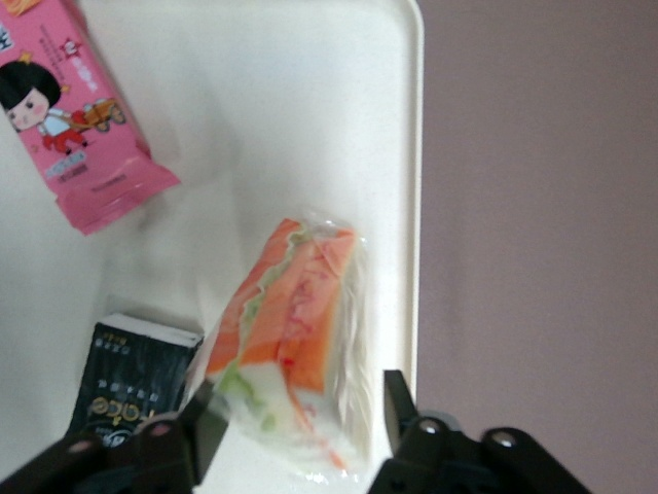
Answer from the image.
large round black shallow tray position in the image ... no large round black shallow tray in view
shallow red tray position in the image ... not visible
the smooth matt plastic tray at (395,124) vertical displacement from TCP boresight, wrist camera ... 114 mm up
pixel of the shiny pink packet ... (77,112)
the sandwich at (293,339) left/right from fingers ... 4 mm to the left
